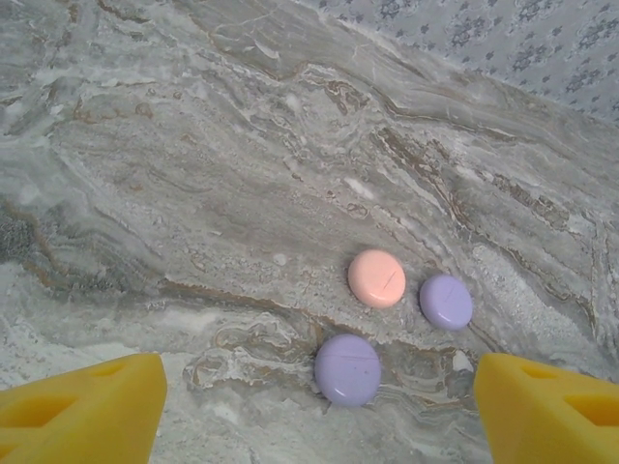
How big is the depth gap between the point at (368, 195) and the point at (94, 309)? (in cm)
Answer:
approx. 12.9 cm
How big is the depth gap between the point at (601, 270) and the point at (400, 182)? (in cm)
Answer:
approx. 6.6 cm
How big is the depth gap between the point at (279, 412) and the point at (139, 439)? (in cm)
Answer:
approx. 17.0 cm
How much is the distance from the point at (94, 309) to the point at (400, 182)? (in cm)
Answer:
approx. 29.3 cm
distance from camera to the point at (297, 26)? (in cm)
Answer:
approx. 43.9 cm
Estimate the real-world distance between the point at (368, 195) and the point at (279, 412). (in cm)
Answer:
approx. 20.8 cm
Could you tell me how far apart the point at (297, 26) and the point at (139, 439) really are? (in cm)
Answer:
approx. 45.7 cm
